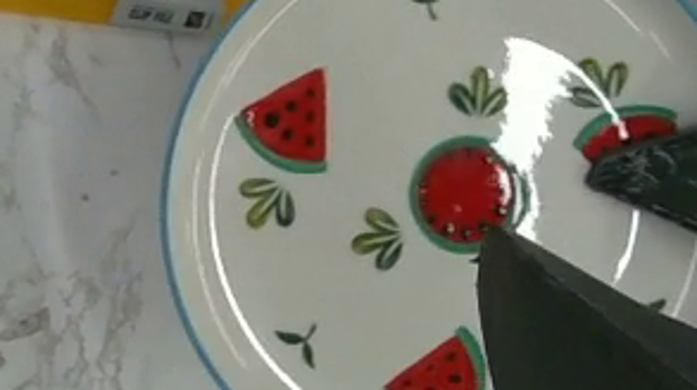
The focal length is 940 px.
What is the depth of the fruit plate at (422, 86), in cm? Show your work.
True span ≈ 20.2 cm
Opposite edges: (211, 369), (693, 12)
Span in the image = √((693 − 211)² + (369 − 12)²) = 600 px
Distance from the camera = focal length × true span / span in the image = 940 × 20.2 / 600 = 31.6 cm
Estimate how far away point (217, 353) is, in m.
0.315
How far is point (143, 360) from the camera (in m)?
0.446
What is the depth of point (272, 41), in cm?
31.9
